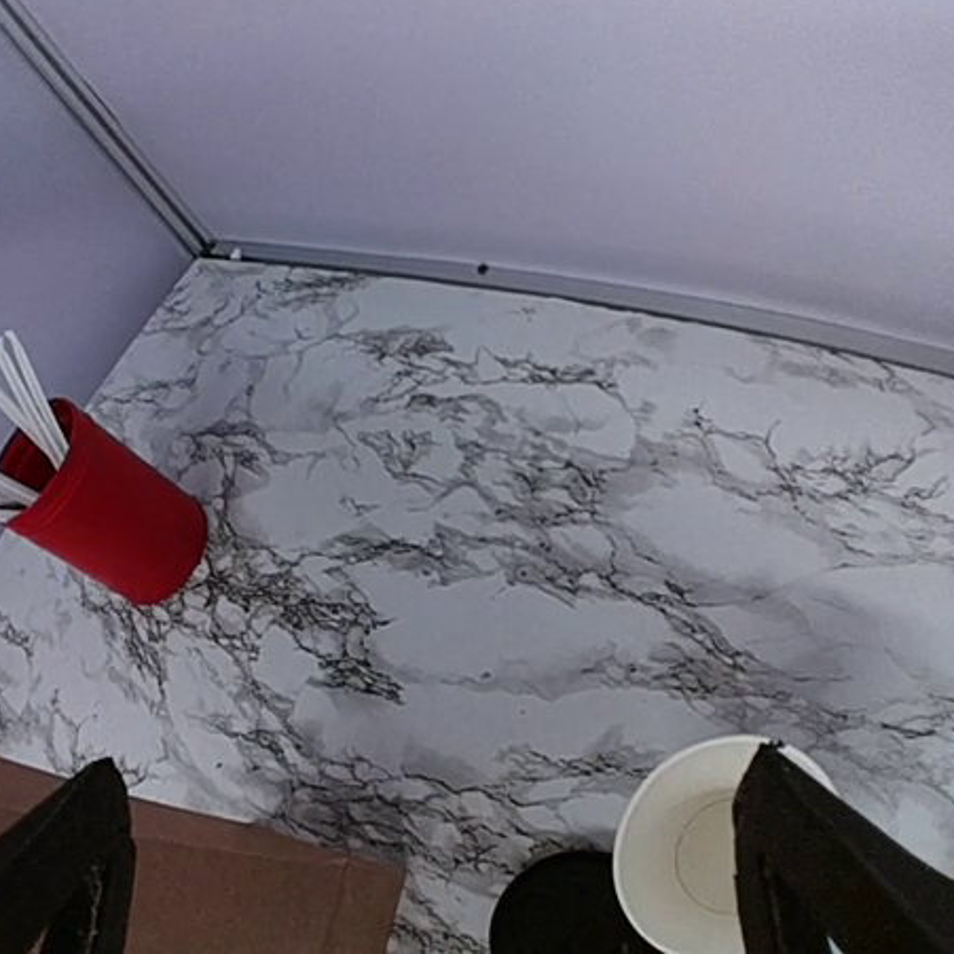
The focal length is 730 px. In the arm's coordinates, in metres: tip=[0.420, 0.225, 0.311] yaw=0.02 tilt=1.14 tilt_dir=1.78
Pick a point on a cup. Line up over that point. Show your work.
Cup: pixel (677, 836)
Where the gripper would land: (633, 864)
Offset right in the picture ≈ 0.017 m
Offset up in the picture ≈ 0.009 m
Picture right, in the arm's axes = (cos(yaw), sin(yaw)) = (cos(0.02), sin(0.02)) = (1.000, 0.020)
Picture up, in the arm's axes = (-sin(yaw), cos(yaw)) = (-0.020, 1.000)
Move = offset right × picture right + offset up × picture up = 0.017 × (1.000, 0.020) + 0.009 × (-0.020, 1.000) = (0.017, 0.009) m
Goal = tip + move = (0.420, 0.225) + (0.017, 0.009) = (0.437, 0.234) m
Length of the move = √(0.017² + 0.009²) = 0.019 m
Already lined up (within 0.02 m)? 0.019 < 0.02, so yes
